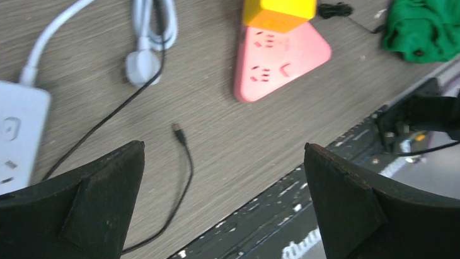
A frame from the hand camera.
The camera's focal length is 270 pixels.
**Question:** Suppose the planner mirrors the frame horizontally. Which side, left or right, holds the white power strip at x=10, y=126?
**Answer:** right

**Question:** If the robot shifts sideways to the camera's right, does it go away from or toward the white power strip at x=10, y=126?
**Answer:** away from

